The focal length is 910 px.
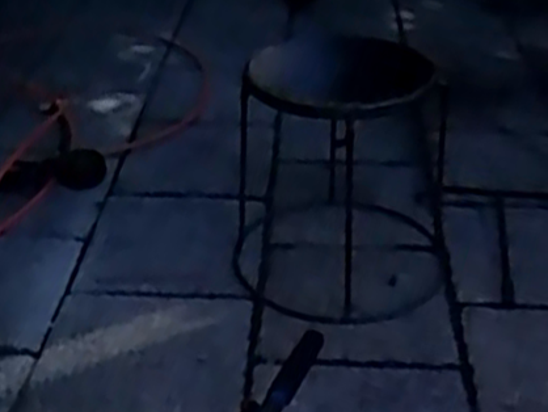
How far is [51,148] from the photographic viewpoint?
56.69 inches

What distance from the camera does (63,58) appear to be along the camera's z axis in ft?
5.48

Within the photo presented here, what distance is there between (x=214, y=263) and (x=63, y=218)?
0.840ft

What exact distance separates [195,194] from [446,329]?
436mm

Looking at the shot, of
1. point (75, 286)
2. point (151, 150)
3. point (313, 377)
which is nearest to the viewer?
point (313, 377)

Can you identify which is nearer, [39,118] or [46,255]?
[46,255]

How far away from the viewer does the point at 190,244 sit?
125.9cm

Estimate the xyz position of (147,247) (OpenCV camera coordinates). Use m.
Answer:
(-0.174, 0.057, 1.256)

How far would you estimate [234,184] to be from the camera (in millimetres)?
1372

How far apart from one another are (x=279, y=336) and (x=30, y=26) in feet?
2.89

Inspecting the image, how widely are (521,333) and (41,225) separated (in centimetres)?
67.2

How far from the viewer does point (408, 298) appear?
1160mm

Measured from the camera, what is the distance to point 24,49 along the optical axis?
1622 mm

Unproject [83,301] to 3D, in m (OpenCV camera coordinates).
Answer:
(-0.239, 0.119, 1.148)

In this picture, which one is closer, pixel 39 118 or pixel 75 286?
pixel 75 286

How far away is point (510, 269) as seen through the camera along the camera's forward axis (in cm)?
119.1

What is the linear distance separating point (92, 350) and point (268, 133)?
493mm

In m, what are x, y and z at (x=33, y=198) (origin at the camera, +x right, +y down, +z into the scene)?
(-0.357, -0.011, 1.354)

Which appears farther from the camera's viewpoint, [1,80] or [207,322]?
[1,80]

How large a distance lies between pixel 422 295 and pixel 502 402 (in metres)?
0.20

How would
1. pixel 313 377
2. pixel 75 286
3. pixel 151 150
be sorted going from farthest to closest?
pixel 151 150
pixel 75 286
pixel 313 377

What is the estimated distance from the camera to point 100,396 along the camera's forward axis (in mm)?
1005

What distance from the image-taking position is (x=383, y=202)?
134.3 cm
